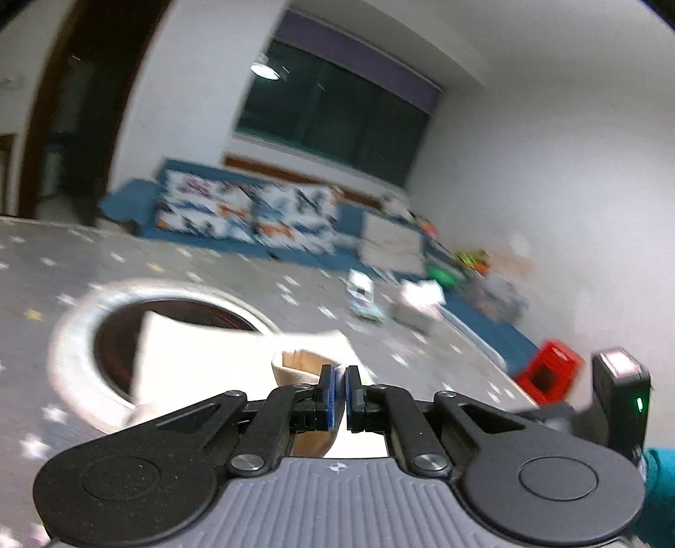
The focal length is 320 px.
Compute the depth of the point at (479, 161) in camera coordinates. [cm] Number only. 248.7
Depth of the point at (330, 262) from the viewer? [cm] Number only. 203.6
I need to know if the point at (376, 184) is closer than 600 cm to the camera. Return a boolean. true
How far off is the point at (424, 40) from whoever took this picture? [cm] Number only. 198.4
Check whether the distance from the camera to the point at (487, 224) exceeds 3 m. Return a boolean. false
